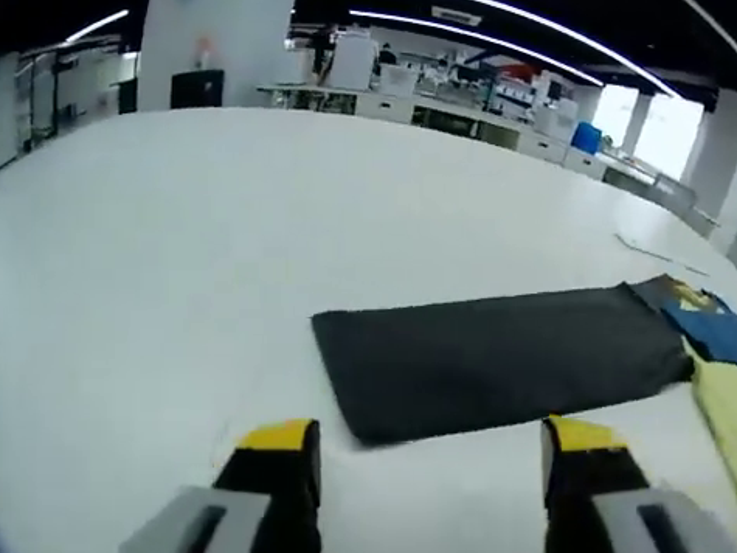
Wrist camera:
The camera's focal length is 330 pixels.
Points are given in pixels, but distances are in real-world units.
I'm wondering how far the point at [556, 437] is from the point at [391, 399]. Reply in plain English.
The real-world distance between the point at [391, 399] and the point at [556, 437] is approximately 0.088m.
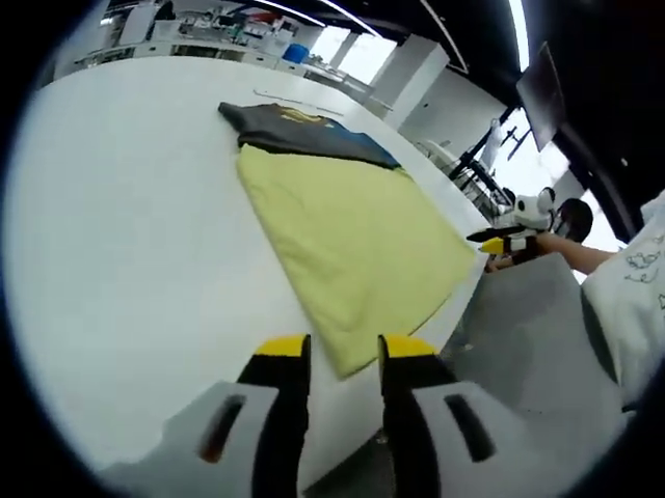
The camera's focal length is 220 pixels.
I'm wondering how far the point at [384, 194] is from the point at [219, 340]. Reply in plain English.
The real-world distance between the point at [219, 340] and the point at [384, 194] is approximately 0.288m.
